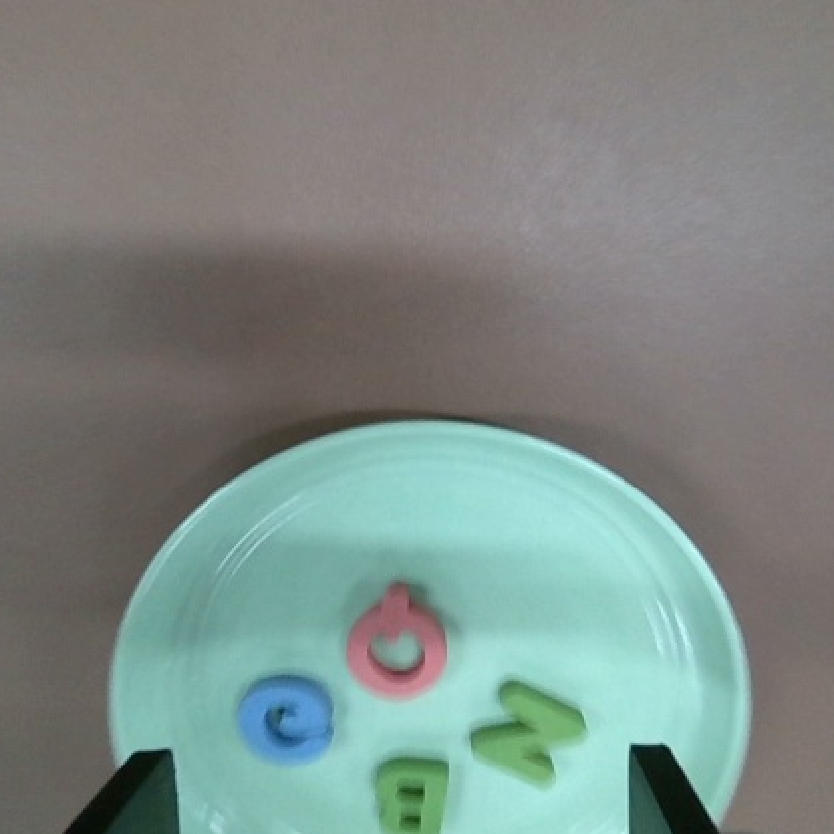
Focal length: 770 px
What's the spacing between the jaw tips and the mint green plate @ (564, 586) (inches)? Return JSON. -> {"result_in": 4.0}
